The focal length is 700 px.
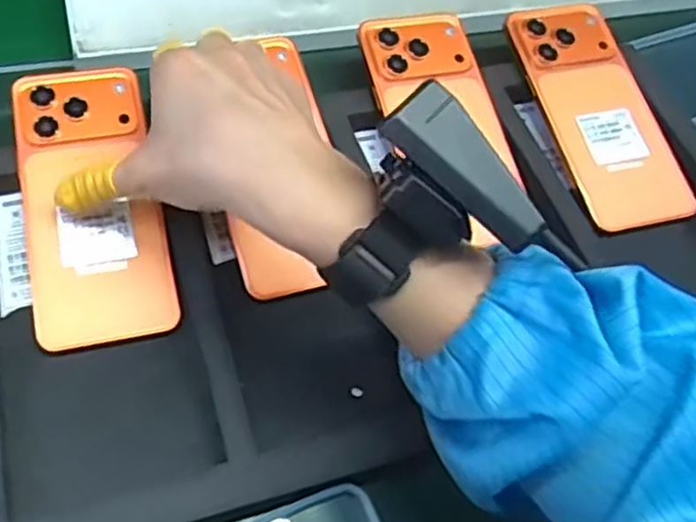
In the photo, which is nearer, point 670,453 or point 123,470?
point 670,453

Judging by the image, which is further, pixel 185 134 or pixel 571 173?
pixel 571 173

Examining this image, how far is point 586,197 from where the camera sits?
48.0 cm

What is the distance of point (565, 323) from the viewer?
0.904 feet

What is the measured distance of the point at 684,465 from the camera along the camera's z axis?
10.72 inches

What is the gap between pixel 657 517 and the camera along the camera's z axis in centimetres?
27.7

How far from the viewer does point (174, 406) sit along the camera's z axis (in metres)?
0.36

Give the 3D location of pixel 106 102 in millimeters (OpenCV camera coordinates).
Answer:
(-145, -94, 396)

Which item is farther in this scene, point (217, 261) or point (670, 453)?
point (217, 261)

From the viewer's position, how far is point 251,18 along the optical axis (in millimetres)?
490

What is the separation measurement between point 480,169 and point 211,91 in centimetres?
12.3

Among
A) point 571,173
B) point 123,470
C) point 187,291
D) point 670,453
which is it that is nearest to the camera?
point 670,453

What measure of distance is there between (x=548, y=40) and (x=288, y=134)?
10.97 inches

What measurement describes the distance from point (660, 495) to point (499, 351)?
0.07 meters

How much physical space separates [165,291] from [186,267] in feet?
0.06

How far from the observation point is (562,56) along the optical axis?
50.9 cm

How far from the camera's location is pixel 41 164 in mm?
376

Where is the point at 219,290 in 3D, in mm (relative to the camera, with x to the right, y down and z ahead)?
(-74, 16, 398)

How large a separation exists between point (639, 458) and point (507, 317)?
0.201 feet

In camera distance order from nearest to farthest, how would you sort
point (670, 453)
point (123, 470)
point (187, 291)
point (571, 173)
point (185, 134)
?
point (670, 453)
point (185, 134)
point (123, 470)
point (187, 291)
point (571, 173)

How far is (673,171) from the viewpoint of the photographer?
0.51 meters

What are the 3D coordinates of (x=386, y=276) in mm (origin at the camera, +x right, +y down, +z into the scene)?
(13, 5, 289)

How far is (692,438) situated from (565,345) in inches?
1.84
